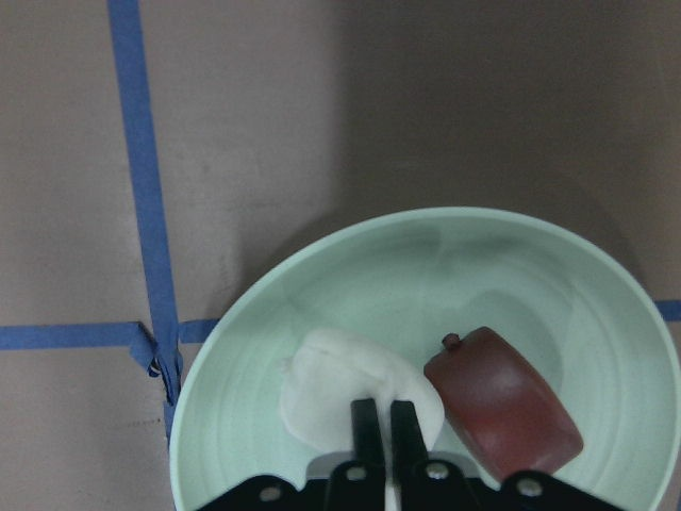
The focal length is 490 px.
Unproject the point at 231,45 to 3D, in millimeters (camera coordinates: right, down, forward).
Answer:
(-38, -72, 167)

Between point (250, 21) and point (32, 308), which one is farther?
point (32, 308)

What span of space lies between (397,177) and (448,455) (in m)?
0.100

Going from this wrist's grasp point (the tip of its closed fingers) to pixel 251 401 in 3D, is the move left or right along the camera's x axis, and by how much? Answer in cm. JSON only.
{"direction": "left", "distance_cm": 4.9}

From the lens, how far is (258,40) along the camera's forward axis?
0.550 ft

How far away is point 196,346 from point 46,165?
3.36 inches

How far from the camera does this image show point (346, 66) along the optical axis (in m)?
0.172

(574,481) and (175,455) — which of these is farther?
(574,481)

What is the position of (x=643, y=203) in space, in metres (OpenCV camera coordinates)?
(0.120, -0.021, 0.197)

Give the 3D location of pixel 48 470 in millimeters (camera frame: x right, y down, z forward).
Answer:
(-123, 89, 206)

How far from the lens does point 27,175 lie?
0.173 metres

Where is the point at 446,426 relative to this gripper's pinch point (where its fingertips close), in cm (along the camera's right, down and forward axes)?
(2.9, 1.1, 3.9)

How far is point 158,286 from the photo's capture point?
18.8 centimetres

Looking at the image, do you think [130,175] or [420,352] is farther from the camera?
[420,352]

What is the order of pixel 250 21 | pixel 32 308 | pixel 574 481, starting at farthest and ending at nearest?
1. pixel 574 481
2. pixel 32 308
3. pixel 250 21

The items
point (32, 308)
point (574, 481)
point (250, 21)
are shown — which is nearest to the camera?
point (250, 21)

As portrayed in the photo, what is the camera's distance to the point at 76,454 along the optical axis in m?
0.205

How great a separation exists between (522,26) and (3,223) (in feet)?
0.649

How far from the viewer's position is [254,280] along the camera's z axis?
0.191 m

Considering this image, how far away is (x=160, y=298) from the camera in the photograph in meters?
0.190

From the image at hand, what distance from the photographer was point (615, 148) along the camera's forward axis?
190mm

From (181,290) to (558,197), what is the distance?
0.494ft

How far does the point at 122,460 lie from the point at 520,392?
0.163 m

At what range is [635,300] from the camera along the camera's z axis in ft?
0.586

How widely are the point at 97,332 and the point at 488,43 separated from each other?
18.1cm

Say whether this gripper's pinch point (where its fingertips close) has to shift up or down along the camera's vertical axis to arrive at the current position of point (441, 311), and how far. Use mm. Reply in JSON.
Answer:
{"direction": "up", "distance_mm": 36}

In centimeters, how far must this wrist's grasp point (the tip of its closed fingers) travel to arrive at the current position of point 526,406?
5.2
